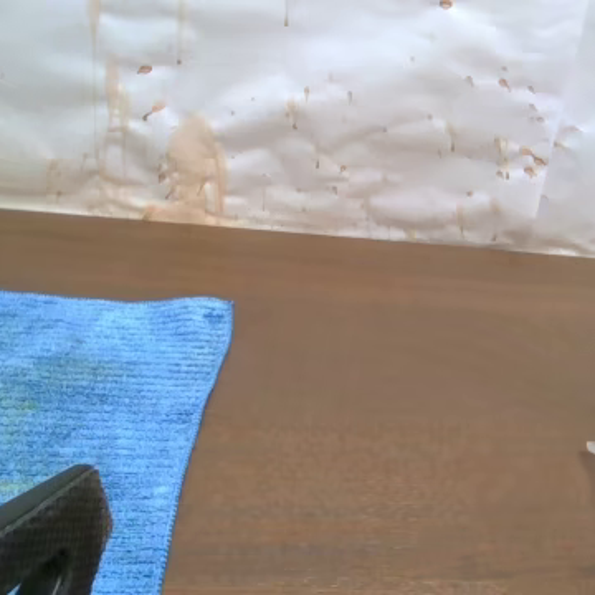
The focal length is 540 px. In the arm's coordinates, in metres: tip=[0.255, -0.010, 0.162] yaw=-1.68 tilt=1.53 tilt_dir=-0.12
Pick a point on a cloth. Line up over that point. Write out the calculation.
Cloth: pixel (2, 385)
Going straight down, the gripper lands: below the image
Offset right in the image ≈ -0.219 m
Offset up in the image ≈ 0.192 m
Image right, in the arm's axes = (cos(yaw), sin(yaw)) = (cos(-1.68), sin(-1.68)) = (-0.109, -0.994)
Image up, in the arm's axes = (-sin(yaw), cos(yaw)) = (0.994, -0.109)
Move = offset right * image right + offset up * image up = -0.219 * (-0.109, -0.994) + 0.192 * (0.994, -0.109) = (0.215, 0.197) m
New position = tip + move = (0.255, -0.010) + (0.215, 0.197) = (0.470, 0.187) m
Distance to move = sqrt(0.215^2 + 0.197^2) = 0.292 m
Already lined up (within 0.02 m)? 0.292 >= 0.02, so no
